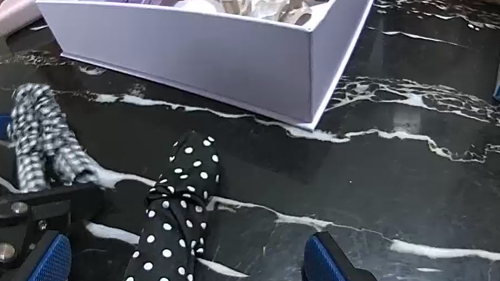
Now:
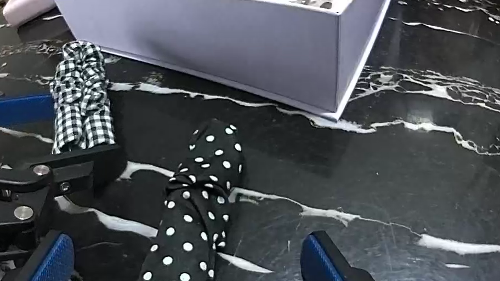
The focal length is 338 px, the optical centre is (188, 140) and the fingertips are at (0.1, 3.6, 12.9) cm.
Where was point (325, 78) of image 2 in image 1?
[300, 90]
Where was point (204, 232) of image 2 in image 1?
[183, 239]
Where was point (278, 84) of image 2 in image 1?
[255, 96]
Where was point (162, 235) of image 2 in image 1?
[143, 242]
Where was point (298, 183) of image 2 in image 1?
[274, 191]
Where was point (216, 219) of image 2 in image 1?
[194, 227]
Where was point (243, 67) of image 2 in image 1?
[222, 80]
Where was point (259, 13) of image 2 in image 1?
[236, 30]
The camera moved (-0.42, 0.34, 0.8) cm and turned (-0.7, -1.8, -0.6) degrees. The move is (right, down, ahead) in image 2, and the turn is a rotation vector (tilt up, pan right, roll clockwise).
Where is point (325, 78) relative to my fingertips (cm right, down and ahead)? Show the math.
Same point in image 1: (300, 90)
Lens distortion: too large to triangulate
Depth ≈ 14.0 cm
Right of the camera ≈ 6.1 cm
Down from the camera ≈ -2.8 cm
Offset = (right, down, depth) - fingertips = (6.1, -2.8, 14.0) - (0.1, 3.6, 12.9) = (6.0, -6.4, 1.1) cm
Between the fingers? no
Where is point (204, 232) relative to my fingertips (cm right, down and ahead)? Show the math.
Same point in image 1: (183, 239)
Lens distortion: too large to triangulate
Depth ≈ 11.8 cm
Right of the camera = (x - centre x) * depth / focal length = (204 - 188) * 11.8 / 338 = 0.6 cm
Down from the camera = (y - centre y) * depth / focal length = (232 - 140) * 11.8 / 338 = 3.2 cm
Offset = (right, down, depth) - fingertips = (0.6, 3.2, 11.8) - (0.1, 3.6, 12.9) = (0.5, -0.4, -1.1) cm
Between the fingers? yes
